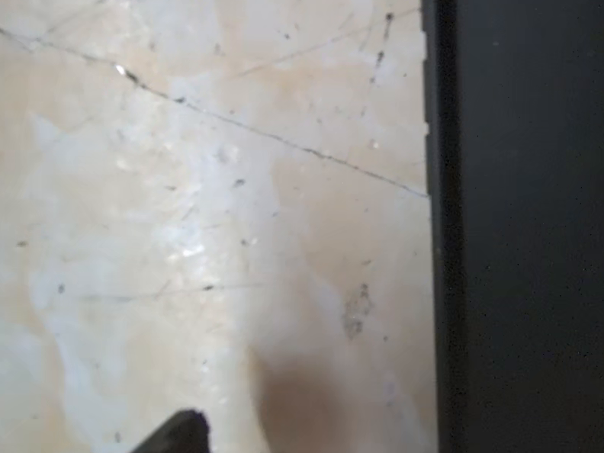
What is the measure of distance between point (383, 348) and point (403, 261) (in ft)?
0.064

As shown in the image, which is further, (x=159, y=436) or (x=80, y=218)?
(x=80, y=218)

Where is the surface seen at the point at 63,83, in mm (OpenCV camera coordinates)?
(-44, -27, 115)

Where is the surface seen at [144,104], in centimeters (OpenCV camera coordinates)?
(-2.9, -2.3, 11.3)

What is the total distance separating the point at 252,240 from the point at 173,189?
0.018 metres

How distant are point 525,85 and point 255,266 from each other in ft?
0.221

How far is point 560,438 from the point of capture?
0.114m

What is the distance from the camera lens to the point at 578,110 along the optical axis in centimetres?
9.4

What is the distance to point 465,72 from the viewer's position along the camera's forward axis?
9.7 centimetres

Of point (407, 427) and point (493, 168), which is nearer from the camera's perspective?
point (493, 168)

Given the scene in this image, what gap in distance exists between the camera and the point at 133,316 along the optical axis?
0.126 meters

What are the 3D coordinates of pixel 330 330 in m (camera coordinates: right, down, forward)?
(0.008, 0.021, 0.119)

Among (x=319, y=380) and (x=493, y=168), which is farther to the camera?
(x=319, y=380)

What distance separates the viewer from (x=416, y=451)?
0.123 m

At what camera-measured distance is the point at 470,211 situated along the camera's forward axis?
0.342 feet

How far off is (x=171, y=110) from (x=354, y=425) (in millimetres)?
75

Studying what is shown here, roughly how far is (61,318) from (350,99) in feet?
0.242

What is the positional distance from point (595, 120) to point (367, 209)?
5.2cm

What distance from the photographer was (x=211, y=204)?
11.6cm

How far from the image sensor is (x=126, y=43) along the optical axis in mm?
111

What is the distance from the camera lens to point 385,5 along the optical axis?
99mm
